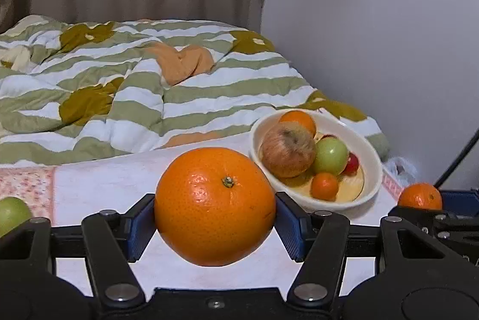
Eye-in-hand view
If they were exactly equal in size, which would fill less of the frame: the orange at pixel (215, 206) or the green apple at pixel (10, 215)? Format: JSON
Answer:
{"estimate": "the green apple"}
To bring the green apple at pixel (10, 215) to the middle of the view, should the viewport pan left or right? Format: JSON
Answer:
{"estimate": "left"}
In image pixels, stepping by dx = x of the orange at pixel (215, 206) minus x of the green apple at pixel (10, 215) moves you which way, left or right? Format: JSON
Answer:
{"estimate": "right"}
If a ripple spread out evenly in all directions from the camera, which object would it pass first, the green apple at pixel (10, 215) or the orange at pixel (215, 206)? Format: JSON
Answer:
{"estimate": "the orange"}
